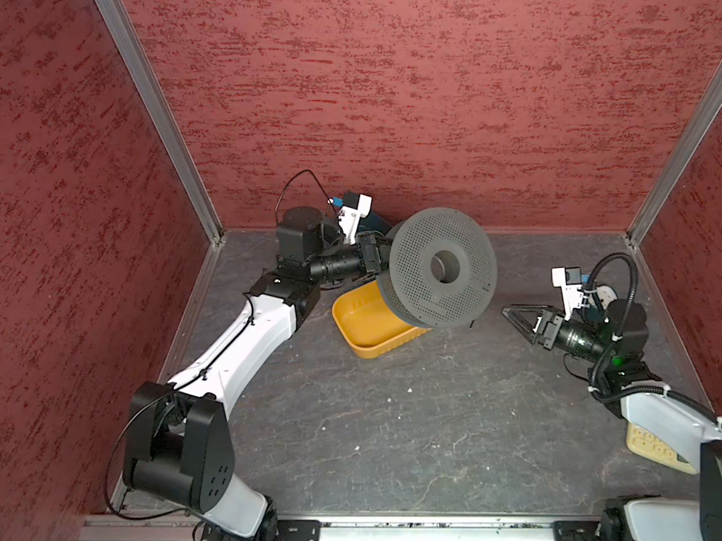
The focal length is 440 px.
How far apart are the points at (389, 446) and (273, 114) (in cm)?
76.0
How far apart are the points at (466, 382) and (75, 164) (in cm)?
83.8
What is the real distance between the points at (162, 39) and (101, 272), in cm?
47.4
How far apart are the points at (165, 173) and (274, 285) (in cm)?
61.5
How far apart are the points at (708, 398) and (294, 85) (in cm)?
114.1
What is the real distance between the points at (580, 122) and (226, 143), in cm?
82.7
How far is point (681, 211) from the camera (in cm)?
108.8
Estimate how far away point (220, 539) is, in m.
0.69
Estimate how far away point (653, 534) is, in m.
0.60
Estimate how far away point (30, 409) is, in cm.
66.3
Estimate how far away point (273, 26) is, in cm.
84.7
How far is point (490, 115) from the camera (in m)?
0.98
